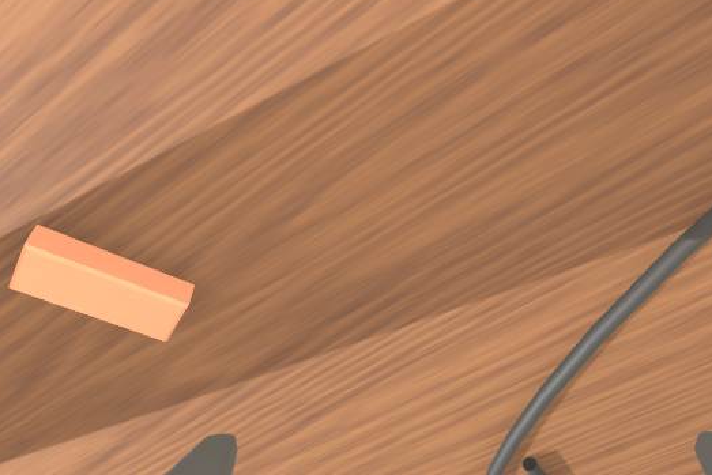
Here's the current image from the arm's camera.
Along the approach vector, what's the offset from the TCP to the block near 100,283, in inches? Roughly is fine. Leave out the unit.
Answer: 3
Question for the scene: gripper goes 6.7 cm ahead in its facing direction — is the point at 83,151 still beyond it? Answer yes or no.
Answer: Yes.
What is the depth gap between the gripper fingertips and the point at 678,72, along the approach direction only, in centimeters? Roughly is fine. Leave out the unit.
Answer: 10
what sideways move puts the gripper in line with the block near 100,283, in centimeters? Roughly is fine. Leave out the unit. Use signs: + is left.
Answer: 9
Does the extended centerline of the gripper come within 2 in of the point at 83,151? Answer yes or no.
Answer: No.
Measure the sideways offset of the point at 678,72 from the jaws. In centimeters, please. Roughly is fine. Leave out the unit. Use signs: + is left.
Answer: -6
